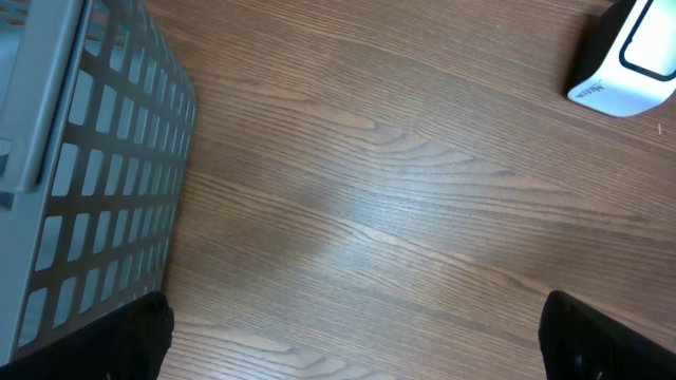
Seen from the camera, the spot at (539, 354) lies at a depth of 8.5 cm.
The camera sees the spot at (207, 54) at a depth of 40.2 cm.
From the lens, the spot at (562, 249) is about 42.9 cm away.
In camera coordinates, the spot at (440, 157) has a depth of 42.0 cm.
